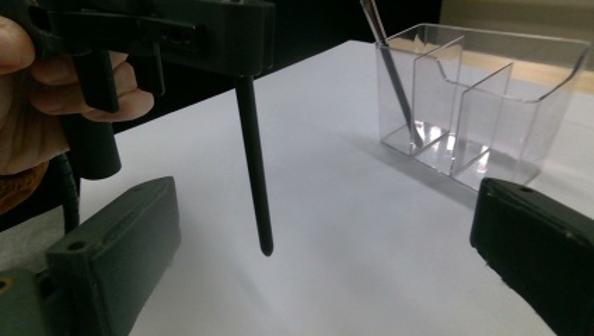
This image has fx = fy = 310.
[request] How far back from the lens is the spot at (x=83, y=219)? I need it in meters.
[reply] 0.313 meters
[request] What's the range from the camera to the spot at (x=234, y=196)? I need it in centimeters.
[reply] 29.2 centimeters
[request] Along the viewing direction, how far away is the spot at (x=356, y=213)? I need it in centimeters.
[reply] 24.7 centimeters
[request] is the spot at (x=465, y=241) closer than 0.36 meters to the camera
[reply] Yes
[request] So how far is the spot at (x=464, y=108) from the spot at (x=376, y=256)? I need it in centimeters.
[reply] 12.1 centimeters
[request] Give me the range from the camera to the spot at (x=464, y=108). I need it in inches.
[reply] 8.3 inches
